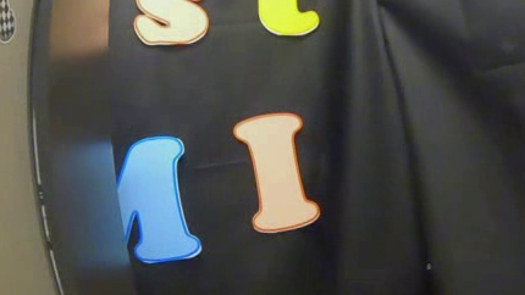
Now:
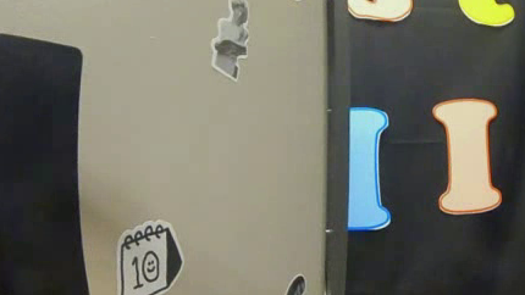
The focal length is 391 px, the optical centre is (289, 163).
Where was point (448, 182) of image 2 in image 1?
[259, 201]
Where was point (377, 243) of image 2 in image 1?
[192, 271]
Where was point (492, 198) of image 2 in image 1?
[309, 211]
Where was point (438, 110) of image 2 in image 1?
[239, 129]
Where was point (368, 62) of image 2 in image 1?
[161, 89]
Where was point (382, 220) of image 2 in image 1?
[193, 248]
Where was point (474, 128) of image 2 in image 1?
[279, 143]
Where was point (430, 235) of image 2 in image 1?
[247, 257]
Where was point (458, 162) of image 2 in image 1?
[266, 180]
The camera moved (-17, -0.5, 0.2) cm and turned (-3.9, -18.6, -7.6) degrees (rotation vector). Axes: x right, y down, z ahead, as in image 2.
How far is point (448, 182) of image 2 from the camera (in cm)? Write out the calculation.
In image 1: (259, 201)
Lens distortion: too large to triangulate
Depth by eye ≈ 87.2 cm
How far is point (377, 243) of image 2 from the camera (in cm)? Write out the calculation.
In image 1: (192, 271)
Lens distortion: too large to triangulate
Depth by eye ≈ 86.6 cm
